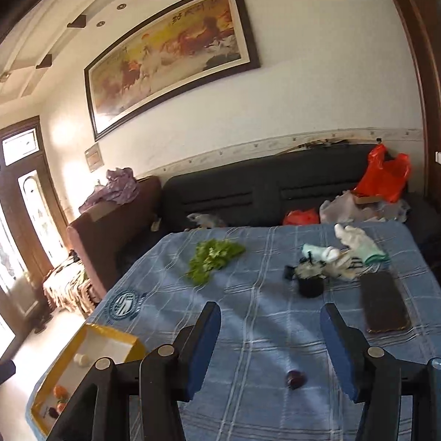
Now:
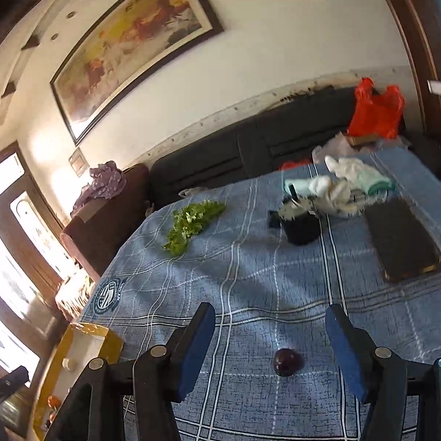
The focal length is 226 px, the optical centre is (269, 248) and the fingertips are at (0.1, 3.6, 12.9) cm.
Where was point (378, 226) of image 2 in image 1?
[368, 291]
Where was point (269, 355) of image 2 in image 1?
[281, 374]
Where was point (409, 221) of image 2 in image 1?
[392, 290]
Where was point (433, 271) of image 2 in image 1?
[402, 330]
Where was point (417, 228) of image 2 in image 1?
[396, 297]
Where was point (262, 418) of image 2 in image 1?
[274, 417]
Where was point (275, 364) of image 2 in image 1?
[286, 380]
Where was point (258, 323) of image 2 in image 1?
[273, 351]
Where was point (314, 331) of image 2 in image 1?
[316, 361]
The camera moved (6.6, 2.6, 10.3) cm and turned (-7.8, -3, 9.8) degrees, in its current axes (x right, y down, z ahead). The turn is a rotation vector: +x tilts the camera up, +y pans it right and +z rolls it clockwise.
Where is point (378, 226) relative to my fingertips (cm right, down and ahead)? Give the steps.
In image 1: (368, 291)
Lens distortion: too large to triangulate
Depth by eye ≈ 29.6 cm
Right of the camera ≈ 15.7 cm
Down from the camera ≈ -3.1 cm
From the fingertips = (right, down, depth) − fingertips = (15.7, -3.1, 29.6) − (0.1, 3.6, 12.9) = (15.6, -6.7, 16.7) cm
If I closed now, would that point be between the fingertips? no
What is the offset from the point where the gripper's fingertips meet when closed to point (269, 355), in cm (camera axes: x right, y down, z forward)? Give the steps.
In image 1: (281, 374)
Lens distortion: too large to triangulate
Depth by eye ≈ 23.3 cm
Right of the camera ≈ 0.0 cm
Down from the camera ≈ 12.0 cm
From the fingertips = (right, down, depth) − fingertips = (0.0, 12.0, 23.3) − (0.1, 3.6, 12.9) = (-0.1, 8.4, 10.4) cm
If I closed now, would that point be between the fingertips? no
